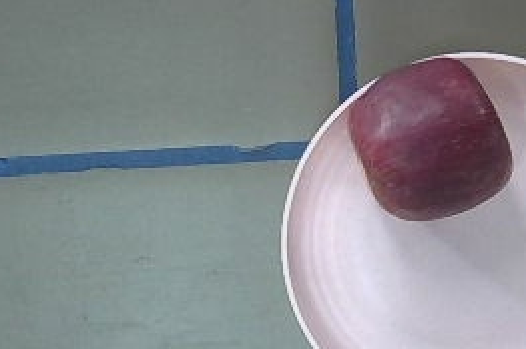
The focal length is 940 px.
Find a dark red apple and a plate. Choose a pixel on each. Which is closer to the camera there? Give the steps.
Dark red apple: at (426, 129), depth ≈ 42.7 cm
Plate: at (472, 319), depth ≈ 51.2 cm
Depths: 42.7 < 51.2
Closer to the camera: dark red apple
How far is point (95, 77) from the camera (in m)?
0.503
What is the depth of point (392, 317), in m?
0.511
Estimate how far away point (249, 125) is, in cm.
50.6
